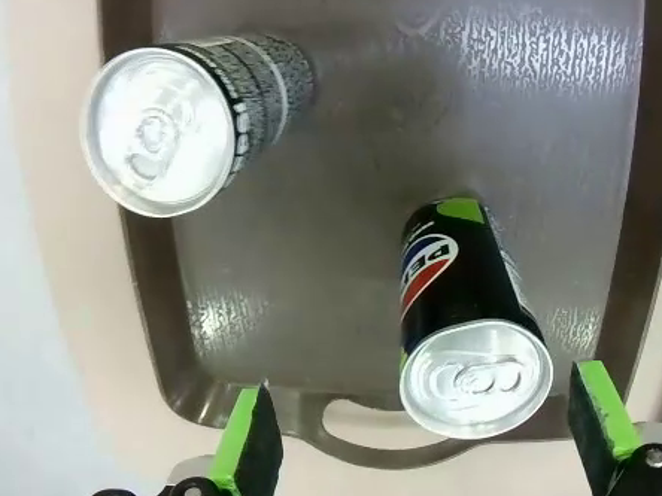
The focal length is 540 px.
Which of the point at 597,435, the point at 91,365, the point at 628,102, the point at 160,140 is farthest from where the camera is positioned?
the point at 91,365

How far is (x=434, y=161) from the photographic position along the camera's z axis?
0.263 meters

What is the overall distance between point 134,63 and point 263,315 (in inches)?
7.65

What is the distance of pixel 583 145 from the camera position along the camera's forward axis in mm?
248

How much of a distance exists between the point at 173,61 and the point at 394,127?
0.137 meters

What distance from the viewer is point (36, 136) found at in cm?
29.2

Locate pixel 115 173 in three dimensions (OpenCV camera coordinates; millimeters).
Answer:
(-68, -23, 161)

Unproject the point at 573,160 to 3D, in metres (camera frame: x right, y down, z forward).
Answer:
(0.122, -0.044, 0.252)

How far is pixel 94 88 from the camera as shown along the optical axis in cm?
15.1

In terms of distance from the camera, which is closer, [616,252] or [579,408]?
[579,408]

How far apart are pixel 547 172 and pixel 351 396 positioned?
7.16 inches

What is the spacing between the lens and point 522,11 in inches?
8.87

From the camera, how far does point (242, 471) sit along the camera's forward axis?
0.106 metres

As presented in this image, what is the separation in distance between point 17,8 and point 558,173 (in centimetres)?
32.0

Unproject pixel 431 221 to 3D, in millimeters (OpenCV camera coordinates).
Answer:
(46, -12, 247)

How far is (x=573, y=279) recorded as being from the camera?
279 mm

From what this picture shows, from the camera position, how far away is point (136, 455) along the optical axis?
40.4 centimetres

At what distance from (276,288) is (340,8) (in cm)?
15.7

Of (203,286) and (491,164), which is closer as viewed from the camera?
(491,164)

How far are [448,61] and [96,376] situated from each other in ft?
1.052

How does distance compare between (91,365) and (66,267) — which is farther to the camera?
(91,365)

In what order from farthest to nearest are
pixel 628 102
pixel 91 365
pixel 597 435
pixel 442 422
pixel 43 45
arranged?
1. pixel 91 365
2. pixel 43 45
3. pixel 628 102
4. pixel 442 422
5. pixel 597 435

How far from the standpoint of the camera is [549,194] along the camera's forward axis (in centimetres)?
26.1
